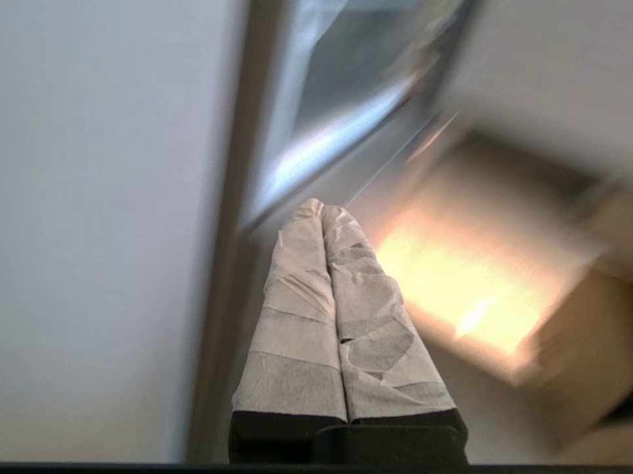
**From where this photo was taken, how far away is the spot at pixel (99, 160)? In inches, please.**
About 9.8 inches.

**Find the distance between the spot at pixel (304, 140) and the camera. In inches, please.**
About 19.3 inches.

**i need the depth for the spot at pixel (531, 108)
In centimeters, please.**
About 73.9 centimeters.

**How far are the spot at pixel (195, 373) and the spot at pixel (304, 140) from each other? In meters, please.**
About 0.328 meters.

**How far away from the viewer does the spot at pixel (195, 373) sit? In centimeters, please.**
About 55.0 centimeters.

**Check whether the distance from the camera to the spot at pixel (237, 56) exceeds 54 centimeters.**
No.

